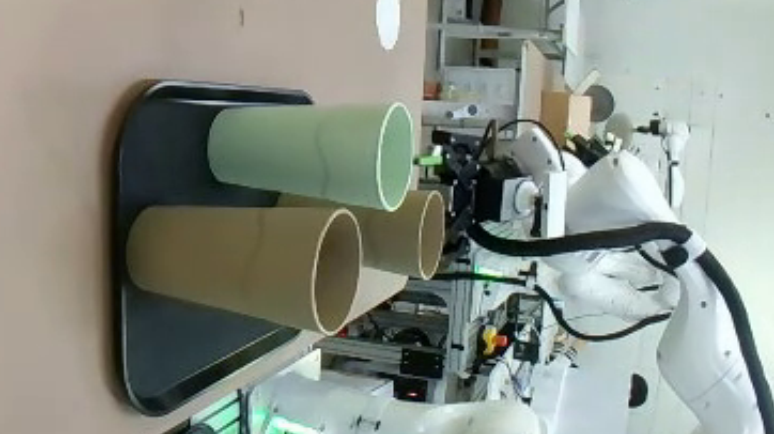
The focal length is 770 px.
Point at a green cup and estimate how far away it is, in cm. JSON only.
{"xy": [343, 155], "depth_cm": 58.4}
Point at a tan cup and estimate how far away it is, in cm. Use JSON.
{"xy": [283, 266], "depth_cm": 49.8}
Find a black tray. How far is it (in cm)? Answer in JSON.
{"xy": [178, 347], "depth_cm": 64.1}
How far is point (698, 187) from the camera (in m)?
4.639
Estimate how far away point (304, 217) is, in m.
0.512
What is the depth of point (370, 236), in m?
0.737
